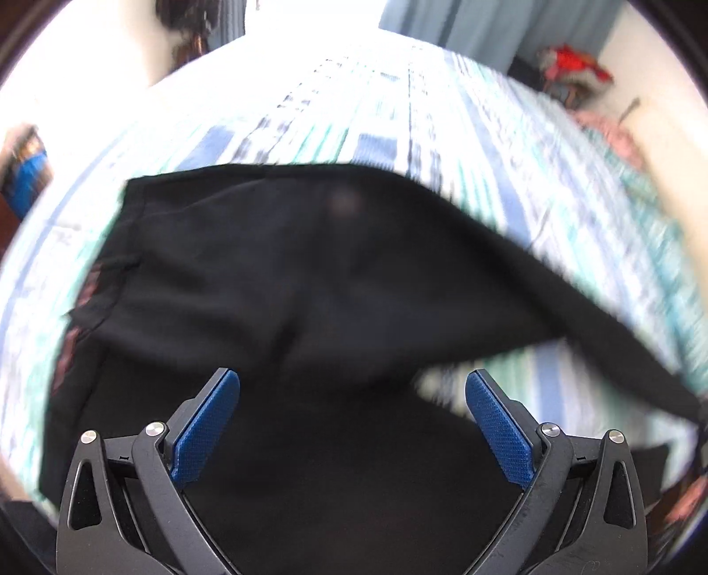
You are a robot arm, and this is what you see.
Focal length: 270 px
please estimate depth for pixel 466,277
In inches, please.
Around 8.3 in.
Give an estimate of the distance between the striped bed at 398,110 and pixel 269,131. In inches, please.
8.4 in or so.
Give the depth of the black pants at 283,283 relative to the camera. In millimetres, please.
Its depth is about 174 mm.
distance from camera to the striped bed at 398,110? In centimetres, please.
35.6 cm.
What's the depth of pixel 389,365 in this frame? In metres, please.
The depth is 0.161 m.
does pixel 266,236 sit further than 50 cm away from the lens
no
